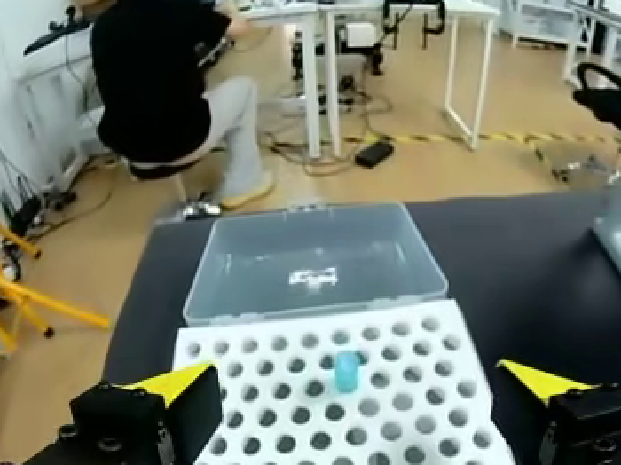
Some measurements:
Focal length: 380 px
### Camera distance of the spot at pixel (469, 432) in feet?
0.4 feet

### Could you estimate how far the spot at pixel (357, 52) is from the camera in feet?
8.9 feet

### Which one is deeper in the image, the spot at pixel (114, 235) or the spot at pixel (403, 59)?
the spot at pixel (403, 59)

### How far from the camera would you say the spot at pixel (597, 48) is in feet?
10.8 feet

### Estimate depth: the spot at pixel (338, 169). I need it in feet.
5.7 feet

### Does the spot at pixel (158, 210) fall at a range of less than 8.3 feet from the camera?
yes

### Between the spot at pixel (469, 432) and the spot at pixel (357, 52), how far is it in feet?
9.9 feet

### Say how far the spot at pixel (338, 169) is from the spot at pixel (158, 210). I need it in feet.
2.8 feet

